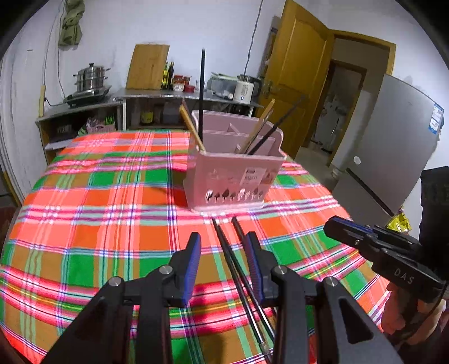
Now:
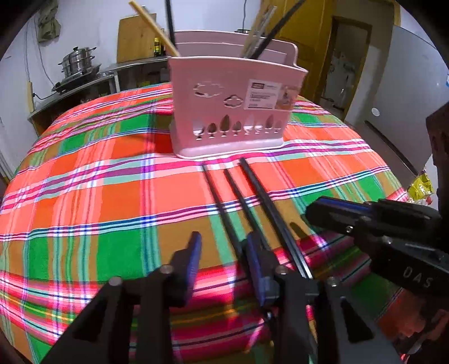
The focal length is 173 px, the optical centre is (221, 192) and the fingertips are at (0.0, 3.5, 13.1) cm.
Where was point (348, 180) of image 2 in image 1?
[308, 232]
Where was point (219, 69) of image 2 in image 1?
[228, 162]
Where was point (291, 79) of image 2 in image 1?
[273, 165]
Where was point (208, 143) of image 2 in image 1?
[213, 204]
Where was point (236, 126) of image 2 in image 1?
[232, 195]
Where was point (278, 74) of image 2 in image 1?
[265, 164]
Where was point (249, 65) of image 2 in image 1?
[247, 160]
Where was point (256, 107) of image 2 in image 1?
[247, 184]
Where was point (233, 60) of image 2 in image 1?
[237, 158]
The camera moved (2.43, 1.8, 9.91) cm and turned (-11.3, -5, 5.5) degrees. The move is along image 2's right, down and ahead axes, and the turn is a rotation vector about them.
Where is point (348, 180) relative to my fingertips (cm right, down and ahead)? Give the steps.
Match in image 1: (308, 232)
Lens distortion: too large to triangulate
Estimated depth ≈ 18.3 cm
Right of the camera ≈ 16.8 cm
Down from the camera ≈ -1.6 cm
From the fingertips = (right, down, depth) − fingertips = (16.8, -1.6, 18.3) − (0.0, 3.5, 13.1) = (16.8, -5.1, 5.2) cm
Between the fingers? no
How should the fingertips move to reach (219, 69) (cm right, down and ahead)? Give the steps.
Match in image 1: (228, 162)
Lens distortion: too large to triangulate
Estimated depth ≈ 11.9 cm
Right of the camera ≈ -0.2 cm
Down from the camera ≈ -10.4 cm
From the fingertips = (right, down, depth) − fingertips = (-0.2, -10.4, 11.9) − (0.0, 3.5, 13.1) = (-0.2, -13.9, -1.2) cm
Between the fingers? no
